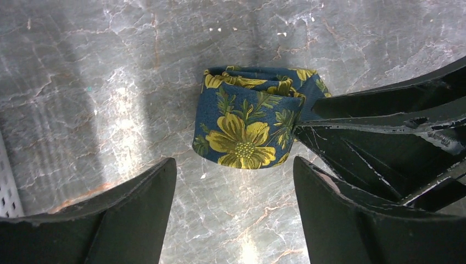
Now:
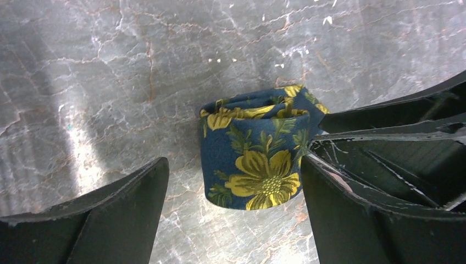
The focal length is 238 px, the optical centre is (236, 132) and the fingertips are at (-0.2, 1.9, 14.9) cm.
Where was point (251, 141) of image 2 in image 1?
[233, 105]
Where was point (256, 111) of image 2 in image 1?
[248, 82]
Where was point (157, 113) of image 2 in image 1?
[162, 78]
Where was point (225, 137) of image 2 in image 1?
[214, 97]
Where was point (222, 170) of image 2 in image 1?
[206, 124]
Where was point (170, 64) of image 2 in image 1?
[173, 33]
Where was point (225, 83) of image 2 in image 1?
[225, 52]
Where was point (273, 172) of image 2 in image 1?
[248, 139]
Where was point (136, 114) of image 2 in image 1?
[143, 79]
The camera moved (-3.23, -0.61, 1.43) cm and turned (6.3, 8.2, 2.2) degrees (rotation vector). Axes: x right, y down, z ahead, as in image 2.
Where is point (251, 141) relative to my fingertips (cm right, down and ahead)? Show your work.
In image 1: (233, 105)
Lens distortion: small
With the camera's turn undone = (233, 105) rotated by (-6.3, -8.2, -2.2) degrees = (198, 132)
Disparity in x = 198 - 251 = -53 px
Pixels from centre = 198 - 236 = -38 px
Depth = (focal length * move right - pixels from centre * move ahead) / disparity = (238 * (-3.23) - (-38) * 1.43) / (-53) = (-768.74 - (-54.34)) / (-53) = -714.4 / (-53) = 13.5 cm
Right of the camera = (x - centre x) * depth / focal length = (251 - 236) * 13.5 / 238 = 0.9 cm
Down from the camera = (y - centre y) * depth / focal length = (141 - 132) * 13.5 / 238 = 0.5 cm
From the fingertips = (right, down, depth) - fingertips = (0.9, 0.5, 13.5) - (-0.2, 1.9, 14.9) = (1.1, -1.4, -1.4) cm
Between the fingers? no
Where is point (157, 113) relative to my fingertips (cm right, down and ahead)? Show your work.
In image 1: (162, 78)
Lens distortion: small
With the camera's turn undone = (162, 78) rotated by (-6.3, -8.2, -2.2) degrees = (123, 106)
Disparity in x = 123 - 157 = -34 px
Pixels from centre = 123 - 236 = -113 px
Depth = (focal length * move right - pixels from centre * move ahead) / disparity = (238 * (-3.23) - (-113) * 1.43) / (-34) = (-768.74 - (-161.59)) / (-34) = -607.15 / (-34) = 17.9 cm
Right of the camera = (x - centre x) * depth / focal length = (157 - 236) * 17.9 / 238 = -5.9 cm
Down from the camera = (y - centre y) * depth / focal length = (113 - 132) * 17.9 / 238 = -1.4 cm
From the fingertips = (right, down, depth) - fingertips = (-5.9, -1.4, 17.9) - (-0.2, 1.9, 14.9) = (-5.7, -3.3, 3.0) cm
Between the fingers? no
